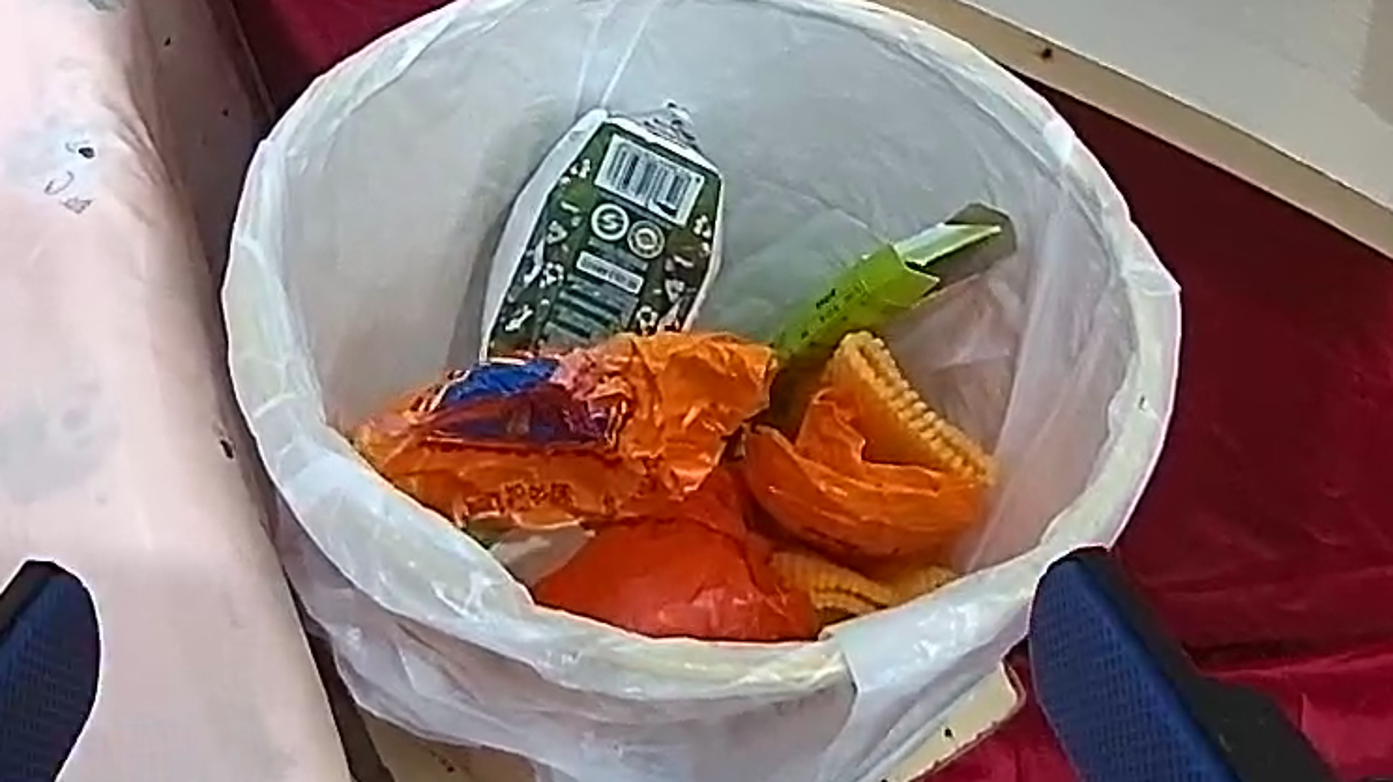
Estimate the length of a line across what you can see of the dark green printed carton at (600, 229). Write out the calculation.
Actual size ≈ 7.5 cm
Edges: (499, 238), (721, 220)
Size in the image = √((721 − 499)² + (238 − 220)²) = 223 px
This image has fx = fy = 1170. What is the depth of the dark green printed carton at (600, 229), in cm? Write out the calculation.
Depth = focal length × actual size / size in the image = 1170 × 7.5 / 223 = 39.3 cm
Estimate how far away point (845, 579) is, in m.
0.356
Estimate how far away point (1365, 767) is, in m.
0.495
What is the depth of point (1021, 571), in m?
0.225
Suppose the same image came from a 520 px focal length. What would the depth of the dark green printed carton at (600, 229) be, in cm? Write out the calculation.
Depth = focal length × actual size / size in the image = 520 × 7.5 / 223 = 17.5 cm
